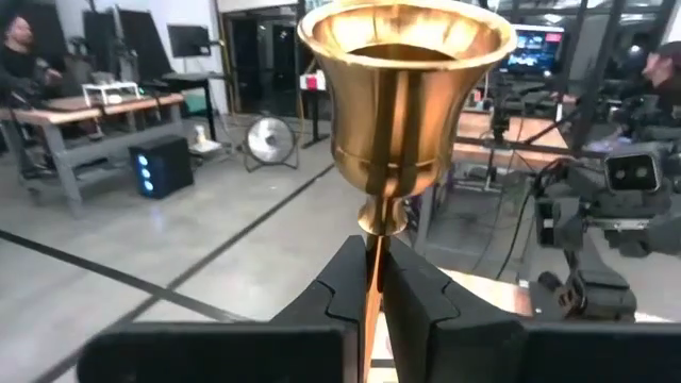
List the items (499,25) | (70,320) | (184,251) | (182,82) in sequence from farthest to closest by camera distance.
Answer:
(182,82) > (184,251) > (70,320) > (499,25)

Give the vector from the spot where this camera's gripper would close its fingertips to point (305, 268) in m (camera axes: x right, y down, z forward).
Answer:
(-0.241, 0.440, 2.034)

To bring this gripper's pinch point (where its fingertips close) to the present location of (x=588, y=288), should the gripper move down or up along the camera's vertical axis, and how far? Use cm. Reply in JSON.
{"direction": "down", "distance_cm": 12.3}

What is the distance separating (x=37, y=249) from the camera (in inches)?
89.23

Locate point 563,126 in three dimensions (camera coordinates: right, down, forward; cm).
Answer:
(129.9, -40.5, 201.4)

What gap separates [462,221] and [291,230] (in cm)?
124.8

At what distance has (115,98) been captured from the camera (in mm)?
2745

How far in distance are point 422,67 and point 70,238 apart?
119.31 inches

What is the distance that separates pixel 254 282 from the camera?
1.998 meters

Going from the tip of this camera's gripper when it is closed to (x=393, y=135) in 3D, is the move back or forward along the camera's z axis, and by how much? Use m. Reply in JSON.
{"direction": "back", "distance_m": 0.040}

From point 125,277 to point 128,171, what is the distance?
1.695 metres

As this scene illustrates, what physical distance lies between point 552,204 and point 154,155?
317.0cm

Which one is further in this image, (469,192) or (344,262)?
(469,192)

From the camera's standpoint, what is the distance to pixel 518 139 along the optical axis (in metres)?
1.717

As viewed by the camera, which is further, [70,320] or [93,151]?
[93,151]

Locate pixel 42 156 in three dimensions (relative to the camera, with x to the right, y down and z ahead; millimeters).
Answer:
(-2495, -314, 2823)

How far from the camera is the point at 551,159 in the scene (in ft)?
5.118

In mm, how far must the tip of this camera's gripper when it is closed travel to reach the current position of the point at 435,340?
53

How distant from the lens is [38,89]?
2.643 metres

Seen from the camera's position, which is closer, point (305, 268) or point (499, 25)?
point (499, 25)

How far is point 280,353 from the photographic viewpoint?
0.036 meters

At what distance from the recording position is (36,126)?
8.476 feet

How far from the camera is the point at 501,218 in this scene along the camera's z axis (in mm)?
2487

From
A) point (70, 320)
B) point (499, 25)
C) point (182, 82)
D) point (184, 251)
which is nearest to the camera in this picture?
point (499, 25)

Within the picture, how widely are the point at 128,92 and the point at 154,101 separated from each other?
0.684 ft

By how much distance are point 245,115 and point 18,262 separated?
3.196 meters

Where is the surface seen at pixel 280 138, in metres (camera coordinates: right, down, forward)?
(-0.692, -0.617, 3.809)
